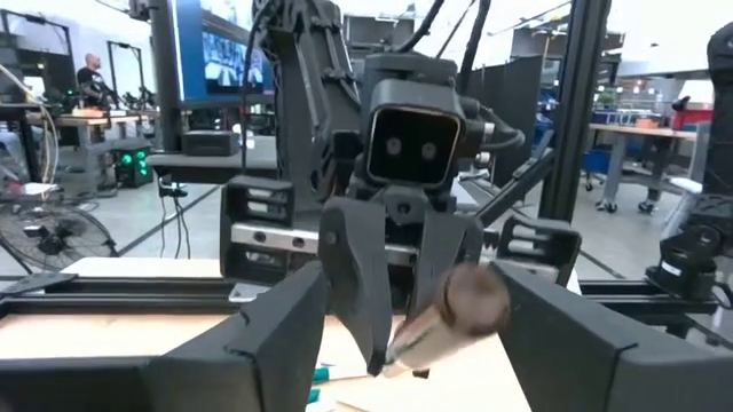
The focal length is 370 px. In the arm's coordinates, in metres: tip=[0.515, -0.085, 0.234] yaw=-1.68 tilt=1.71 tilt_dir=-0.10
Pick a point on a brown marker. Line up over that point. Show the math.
Brown marker: at (464, 316)
Where the gripper would land: (399, 341)
Gap right in the image: about 0.012 m
Gap up in the image: about -0.026 m (as if seen from straight overhead; perspective puts the point's pixel above the landing spot)
Image right, in the arm's axes = (cos(yaw), sin(yaw)) = (cos(-1.68), sin(-1.68)) = (-0.109, -0.994)
Image up, in the arm's axes = (-sin(yaw), cos(yaw)) = (0.994, -0.109)
Move = gap right * image right + gap up * image up = 0.012 * (-0.109, -0.994) + (-0.026) * (0.994, -0.109) = (-0.027, -0.009) m
Target = tip + move = (0.515, -0.085) + (-0.027, -0.009) = (0.488, -0.094) m
Length of the move = sqrt((-0.027)^2 + (-0.009)^2) = 0.028 m
Already lined up (within 0.02 m)? 0.028 >= 0.02, so no
